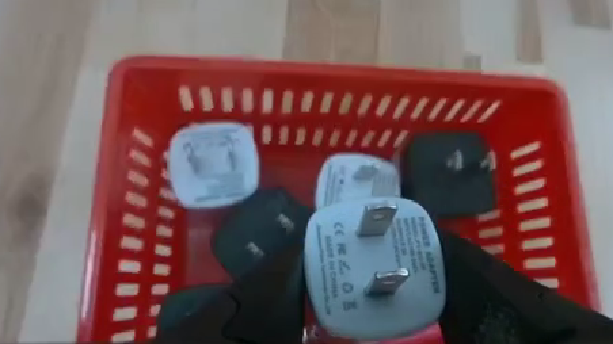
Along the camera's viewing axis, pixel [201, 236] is 7 in out.
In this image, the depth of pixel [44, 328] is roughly 7 in.
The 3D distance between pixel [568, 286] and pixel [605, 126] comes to 5 in.
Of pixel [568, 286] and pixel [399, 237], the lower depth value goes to pixel [399, 237].
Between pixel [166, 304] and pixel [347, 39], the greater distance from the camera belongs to pixel [347, 39].
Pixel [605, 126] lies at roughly 8 in from the camera.
